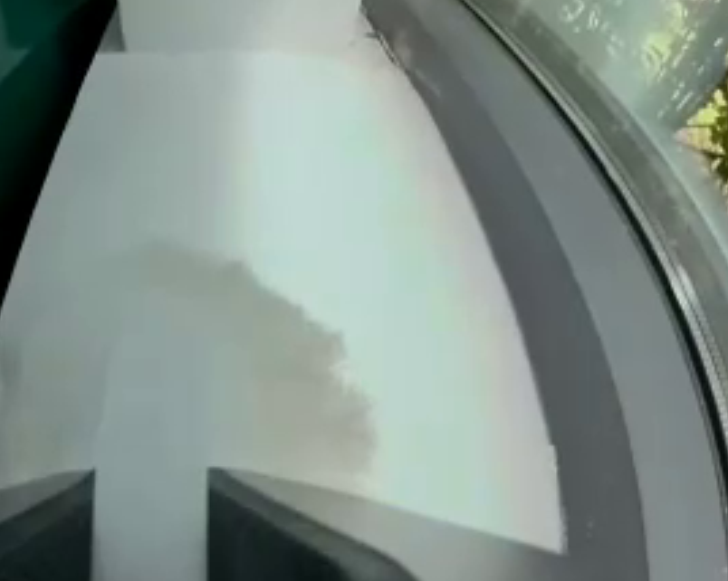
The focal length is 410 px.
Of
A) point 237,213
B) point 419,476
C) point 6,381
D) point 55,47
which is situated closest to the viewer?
point 6,381

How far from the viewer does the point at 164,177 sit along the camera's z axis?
19.9 centimetres

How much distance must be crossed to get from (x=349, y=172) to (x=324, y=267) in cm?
6.9

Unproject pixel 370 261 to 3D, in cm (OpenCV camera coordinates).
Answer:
(0.4, -1.4, 20.9)

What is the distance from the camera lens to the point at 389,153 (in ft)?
0.85

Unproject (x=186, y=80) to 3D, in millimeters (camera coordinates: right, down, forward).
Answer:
(-113, -151, 250)

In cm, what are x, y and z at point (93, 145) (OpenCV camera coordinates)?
(-15.2, -8.9, 19.7)

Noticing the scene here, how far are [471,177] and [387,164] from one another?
49mm

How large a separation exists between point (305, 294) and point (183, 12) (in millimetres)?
236

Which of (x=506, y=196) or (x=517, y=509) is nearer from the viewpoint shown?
(x=517, y=509)

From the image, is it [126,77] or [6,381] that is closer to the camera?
[6,381]

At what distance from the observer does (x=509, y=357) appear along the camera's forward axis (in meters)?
0.21

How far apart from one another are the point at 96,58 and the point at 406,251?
0.27 metres

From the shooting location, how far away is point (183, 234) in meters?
0.18

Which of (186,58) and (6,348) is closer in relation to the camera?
(6,348)

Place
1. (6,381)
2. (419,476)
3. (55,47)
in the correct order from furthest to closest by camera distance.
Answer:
(55,47) → (419,476) → (6,381)

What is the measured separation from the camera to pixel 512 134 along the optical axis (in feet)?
0.76

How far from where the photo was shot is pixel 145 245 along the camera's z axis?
174mm

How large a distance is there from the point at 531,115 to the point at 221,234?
0.19 meters

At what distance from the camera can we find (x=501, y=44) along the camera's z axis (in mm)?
300

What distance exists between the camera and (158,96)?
235mm

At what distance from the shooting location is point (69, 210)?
0.17 meters

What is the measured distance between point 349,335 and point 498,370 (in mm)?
71
